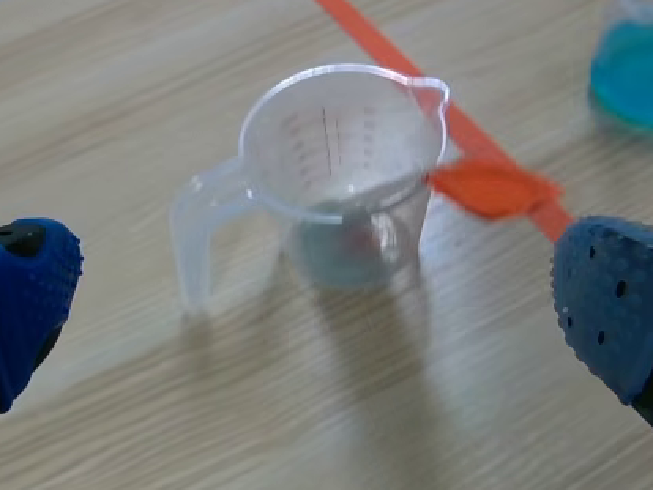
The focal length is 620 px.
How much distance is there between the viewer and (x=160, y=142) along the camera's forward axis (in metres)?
0.40

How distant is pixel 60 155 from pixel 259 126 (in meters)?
0.18

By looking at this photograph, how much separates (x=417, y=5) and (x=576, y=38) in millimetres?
114

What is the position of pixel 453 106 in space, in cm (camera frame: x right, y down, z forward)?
(8.0, -8.9, 40.2)

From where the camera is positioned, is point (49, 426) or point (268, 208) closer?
point (268, 208)

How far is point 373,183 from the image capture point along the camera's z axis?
354 millimetres

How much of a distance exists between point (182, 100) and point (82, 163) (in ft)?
0.27

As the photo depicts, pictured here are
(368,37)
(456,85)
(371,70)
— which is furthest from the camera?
(368,37)

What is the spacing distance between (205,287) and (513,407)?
0.523 feet

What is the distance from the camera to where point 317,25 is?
0.46 m

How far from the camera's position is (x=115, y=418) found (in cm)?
30.2

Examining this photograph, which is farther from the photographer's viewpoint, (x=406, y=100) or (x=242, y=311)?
(x=242, y=311)

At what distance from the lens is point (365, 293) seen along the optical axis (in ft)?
1.09

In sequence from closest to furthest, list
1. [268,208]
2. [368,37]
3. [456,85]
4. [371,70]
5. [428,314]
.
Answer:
[268,208]
[371,70]
[428,314]
[456,85]
[368,37]

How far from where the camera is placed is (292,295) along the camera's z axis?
0.33 metres

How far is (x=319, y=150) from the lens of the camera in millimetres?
336

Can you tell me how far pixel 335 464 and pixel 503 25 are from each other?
0.32m

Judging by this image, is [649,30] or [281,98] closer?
[281,98]

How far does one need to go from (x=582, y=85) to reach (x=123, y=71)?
0.32 m

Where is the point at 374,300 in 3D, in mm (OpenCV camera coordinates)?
(24, 29, 330)

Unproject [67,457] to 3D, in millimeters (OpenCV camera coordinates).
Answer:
(-125, 103, 292)

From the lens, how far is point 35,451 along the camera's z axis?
0.967 ft

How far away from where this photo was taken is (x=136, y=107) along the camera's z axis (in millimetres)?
425
